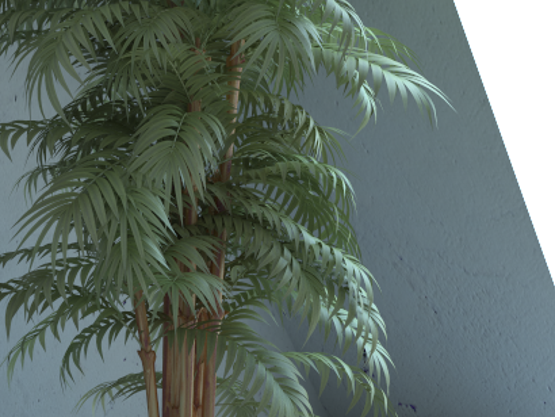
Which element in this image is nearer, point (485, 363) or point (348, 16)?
point (348, 16)

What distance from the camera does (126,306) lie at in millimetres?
3647

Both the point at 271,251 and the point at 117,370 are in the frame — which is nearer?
the point at 271,251

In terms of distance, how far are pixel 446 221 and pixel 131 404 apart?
1107 millimetres

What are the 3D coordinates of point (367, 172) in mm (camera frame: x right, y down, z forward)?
(259, -105, 3475)

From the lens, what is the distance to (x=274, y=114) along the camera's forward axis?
2.52 meters

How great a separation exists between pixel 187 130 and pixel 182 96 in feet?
0.65

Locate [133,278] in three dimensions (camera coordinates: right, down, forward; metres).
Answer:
(-0.25, 0.12, 2.08)

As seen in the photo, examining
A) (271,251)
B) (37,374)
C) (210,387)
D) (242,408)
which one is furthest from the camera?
(37,374)

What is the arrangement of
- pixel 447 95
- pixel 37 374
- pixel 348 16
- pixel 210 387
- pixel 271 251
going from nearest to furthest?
pixel 348 16 < pixel 271 251 < pixel 210 387 < pixel 447 95 < pixel 37 374

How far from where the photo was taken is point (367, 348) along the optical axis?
7.50ft

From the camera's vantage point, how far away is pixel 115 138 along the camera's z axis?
7.02 feet

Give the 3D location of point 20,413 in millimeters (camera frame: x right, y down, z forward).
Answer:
(-716, 570, 3360)

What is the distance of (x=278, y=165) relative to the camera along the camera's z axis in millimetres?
2280

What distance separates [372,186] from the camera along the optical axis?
11.5 ft

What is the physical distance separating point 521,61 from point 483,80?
0.66 feet

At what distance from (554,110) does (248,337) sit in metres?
1.46

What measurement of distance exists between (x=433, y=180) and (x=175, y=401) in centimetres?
127

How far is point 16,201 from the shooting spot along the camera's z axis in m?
3.31

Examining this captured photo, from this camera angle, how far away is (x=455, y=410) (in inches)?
156

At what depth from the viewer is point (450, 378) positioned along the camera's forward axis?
12.7 ft

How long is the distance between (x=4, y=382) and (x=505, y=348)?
4.80 feet

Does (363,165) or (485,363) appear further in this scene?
(485,363)
